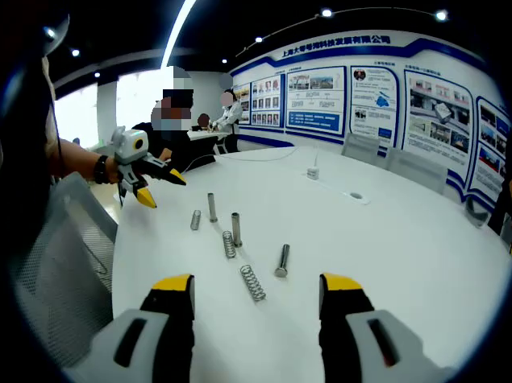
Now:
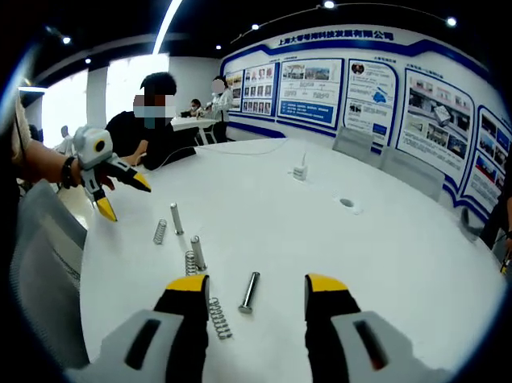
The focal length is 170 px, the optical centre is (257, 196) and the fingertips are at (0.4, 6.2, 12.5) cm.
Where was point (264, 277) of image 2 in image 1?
[293, 249]
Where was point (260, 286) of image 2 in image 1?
[290, 257]
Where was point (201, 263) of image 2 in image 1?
[237, 240]
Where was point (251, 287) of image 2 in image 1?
[285, 254]
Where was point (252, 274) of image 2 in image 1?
[284, 246]
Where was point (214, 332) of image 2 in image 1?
[249, 295]
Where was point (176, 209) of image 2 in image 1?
[212, 197]
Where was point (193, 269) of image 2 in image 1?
[230, 246]
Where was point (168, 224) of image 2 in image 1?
[203, 214]
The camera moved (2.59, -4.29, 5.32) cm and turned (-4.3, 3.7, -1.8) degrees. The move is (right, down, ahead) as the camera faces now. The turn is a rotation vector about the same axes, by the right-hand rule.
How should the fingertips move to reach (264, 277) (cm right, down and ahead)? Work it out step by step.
Same point in image 1: (293, 249)
Lens distortion: too large to triangulate
Depth ≈ 21.2 cm
Right of the camera ≈ 1.0 cm
Down from the camera ≈ 11.0 cm
From the fingertips = (right, down, depth) - fingertips = (1.0, 11.0, 21.2) - (0.4, 6.2, 12.5) = (0.6, 4.8, 8.7) cm
Would closing now pinch that exact spot? no
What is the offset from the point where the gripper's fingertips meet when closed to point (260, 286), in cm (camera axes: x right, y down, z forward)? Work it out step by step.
Same point in image 1: (290, 257)
Lens distortion: too large to triangulate
Depth ≈ 19.8 cm
Right of the camera ≈ 0.4 cm
Down from the camera ≈ 11.7 cm
From the fingertips = (right, down, depth) - fingertips = (0.4, 11.7, 19.8) - (0.4, 6.2, 12.5) = (0.0, 5.5, 7.3) cm
Would closing now pinch that exact spot? no
